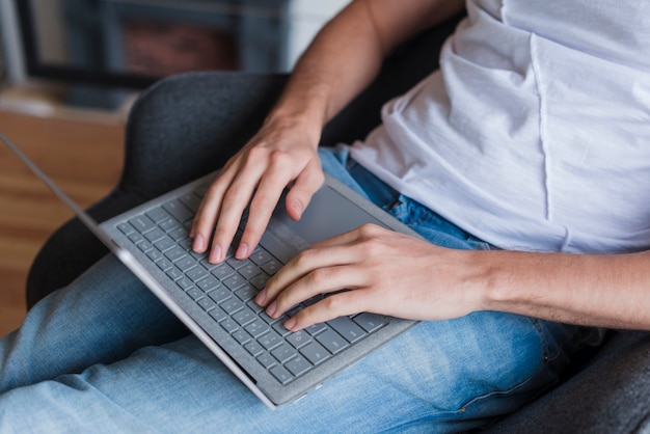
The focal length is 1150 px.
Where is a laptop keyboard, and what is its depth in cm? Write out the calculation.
Position in the image: (240, 293)
Edge pixels: (132, 218), (329, 357)
Size in pixels = sqrt((329 - 132)**2 + (357 - 218)**2) = 241 px
Actual size ~ 20.0 cm
Distance from the camera = focal length * actual size / size in pixels = 1150 * 20.0 / 241 = 95.4 cm
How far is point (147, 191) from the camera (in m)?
1.235
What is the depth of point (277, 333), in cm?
91.3
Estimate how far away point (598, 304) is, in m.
0.916
